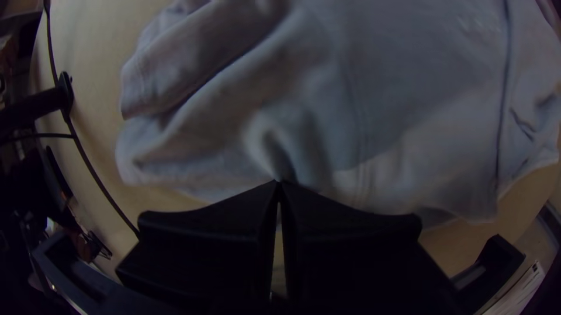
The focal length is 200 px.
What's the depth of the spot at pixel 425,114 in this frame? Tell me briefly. The distance between the lens and the spot at pixel 425,114 is 0.09m.
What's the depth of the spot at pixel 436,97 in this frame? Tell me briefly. The distance between the lens and the spot at pixel 436,97 is 0.08m.
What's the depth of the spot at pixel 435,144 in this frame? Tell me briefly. The distance between the lens and the spot at pixel 435,144 is 0.09m.
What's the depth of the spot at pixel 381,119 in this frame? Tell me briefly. The distance between the lens and the spot at pixel 381,119 is 0.09m.
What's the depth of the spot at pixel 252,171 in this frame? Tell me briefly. The distance between the lens and the spot at pixel 252,171 is 0.11m.
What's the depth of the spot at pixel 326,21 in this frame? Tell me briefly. The distance between the lens and the spot at pixel 326,21 is 0.08m.
